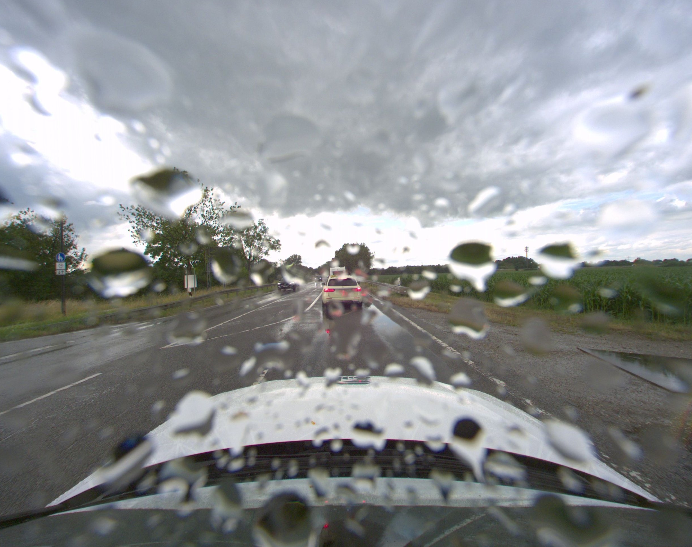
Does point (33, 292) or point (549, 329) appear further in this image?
point (33, 292)

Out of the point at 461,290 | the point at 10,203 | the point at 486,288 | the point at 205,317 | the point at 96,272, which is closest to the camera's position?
the point at 205,317

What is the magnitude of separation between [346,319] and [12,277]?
114 feet

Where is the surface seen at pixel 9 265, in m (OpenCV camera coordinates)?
(-31.63, -0.79, 25.41)

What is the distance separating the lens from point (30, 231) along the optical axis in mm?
27564

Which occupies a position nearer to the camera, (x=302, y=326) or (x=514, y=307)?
(x=302, y=326)

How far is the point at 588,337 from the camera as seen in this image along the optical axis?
7247 millimetres

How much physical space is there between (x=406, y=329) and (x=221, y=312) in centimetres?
886

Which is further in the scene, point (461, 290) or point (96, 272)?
point (96, 272)

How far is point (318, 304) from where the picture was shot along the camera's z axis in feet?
45.7

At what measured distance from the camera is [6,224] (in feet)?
91.2

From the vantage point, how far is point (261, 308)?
1315 centimetres

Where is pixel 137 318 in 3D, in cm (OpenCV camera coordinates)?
(-921, 195, 1200)

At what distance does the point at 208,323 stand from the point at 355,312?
17.5ft

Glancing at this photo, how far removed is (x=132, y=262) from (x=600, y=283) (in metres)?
48.4

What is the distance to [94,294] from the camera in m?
32.7

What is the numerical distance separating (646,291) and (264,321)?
13.1m

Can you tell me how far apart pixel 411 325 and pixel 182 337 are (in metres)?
6.31

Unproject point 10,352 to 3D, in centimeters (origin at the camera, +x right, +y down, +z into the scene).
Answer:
(-818, 189, 661)

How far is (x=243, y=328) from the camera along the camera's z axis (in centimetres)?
817

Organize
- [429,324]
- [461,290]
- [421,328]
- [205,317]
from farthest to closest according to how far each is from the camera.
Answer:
1. [461,290]
2. [205,317]
3. [429,324]
4. [421,328]

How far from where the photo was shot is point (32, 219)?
29356mm

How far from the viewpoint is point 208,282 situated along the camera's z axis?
51339 millimetres
